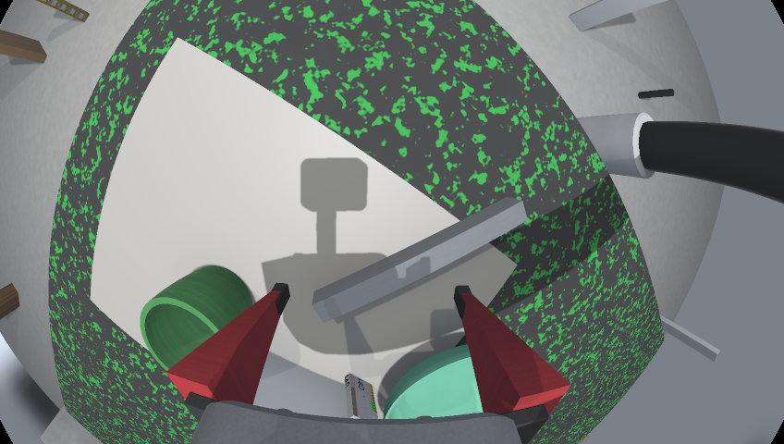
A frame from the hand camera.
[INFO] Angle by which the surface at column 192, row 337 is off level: 84 deg
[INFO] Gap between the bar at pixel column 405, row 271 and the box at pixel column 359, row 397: 81mm
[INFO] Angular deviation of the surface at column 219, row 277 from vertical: 8 deg
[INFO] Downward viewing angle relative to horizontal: 74 deg
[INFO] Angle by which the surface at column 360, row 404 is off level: 90 deg
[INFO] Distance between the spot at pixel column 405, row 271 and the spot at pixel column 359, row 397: 134mm
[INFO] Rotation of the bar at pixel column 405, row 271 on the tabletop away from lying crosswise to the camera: 24 deg
